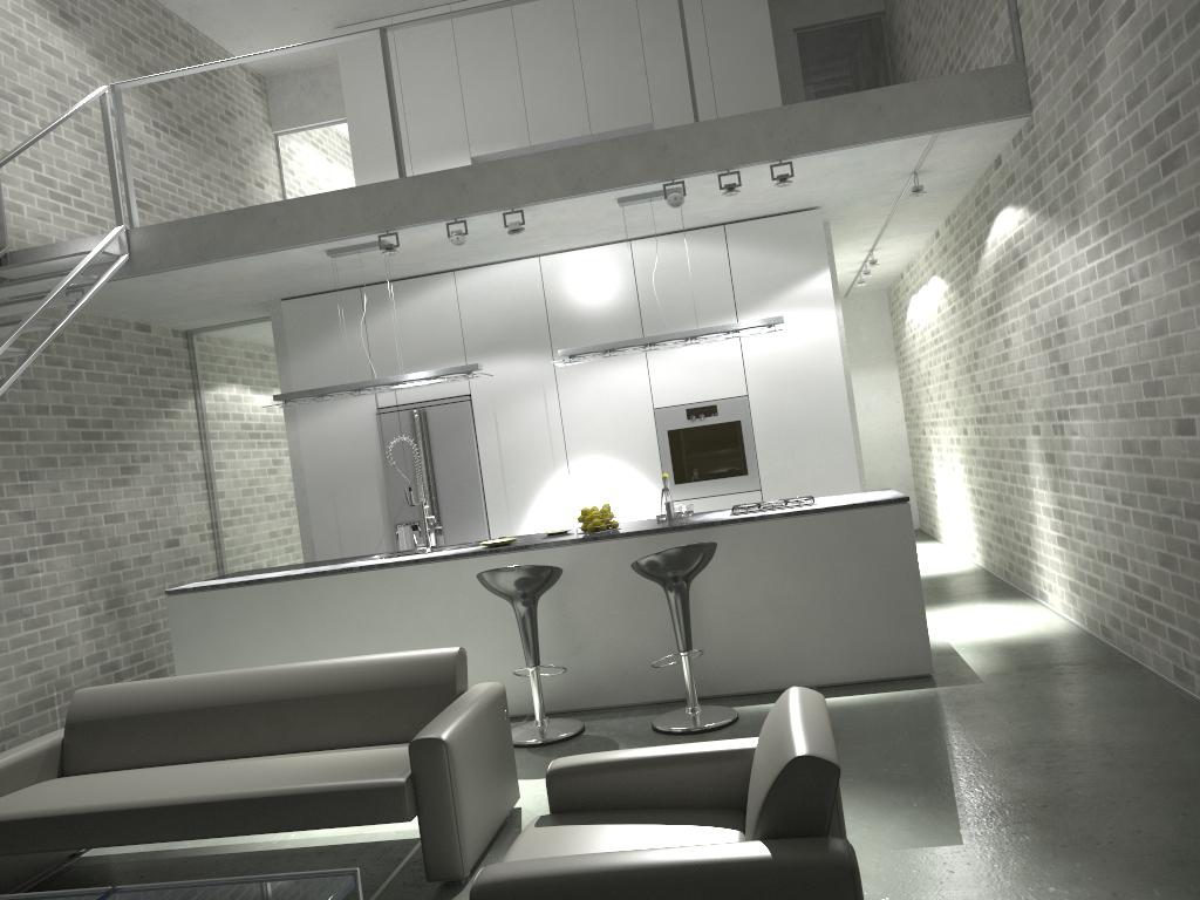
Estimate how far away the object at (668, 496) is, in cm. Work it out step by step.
Edges: (663, 472), (669, 521)
Actual size ~ 30.1 cm
Size in pixels = sqrt((669 - 663)**2 + (521 - 472)**2) = 49 px
Focal length ~ 1040 px
Depth = focal length * actual size / size in pixels = 1040 * 30.1 / 49 = 638.9 cm
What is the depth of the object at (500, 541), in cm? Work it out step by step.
Edges: (481, 545), (517, 539)
Actual size ~ 21.6 cm
Size in pixels = sqrt((517 - 481)**2 + (545 - 539)**2) = 36 px
Depth = focal length * actual size / size in pixels = 1040 * 21.6 / 36 = 624.0 cm
